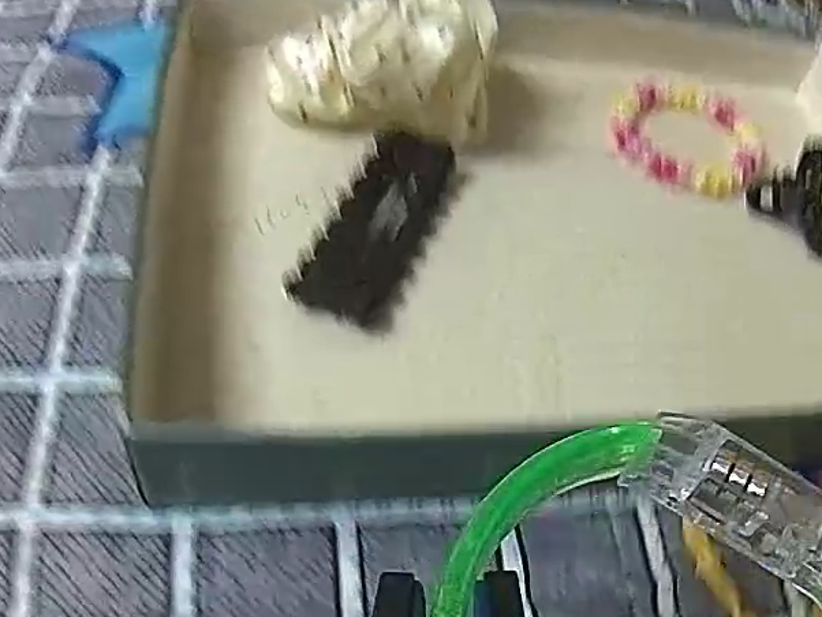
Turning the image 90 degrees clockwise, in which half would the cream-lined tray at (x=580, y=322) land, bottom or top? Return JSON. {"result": "bottom"}
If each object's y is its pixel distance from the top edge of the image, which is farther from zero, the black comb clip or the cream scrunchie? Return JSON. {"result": "the black comb clip"}
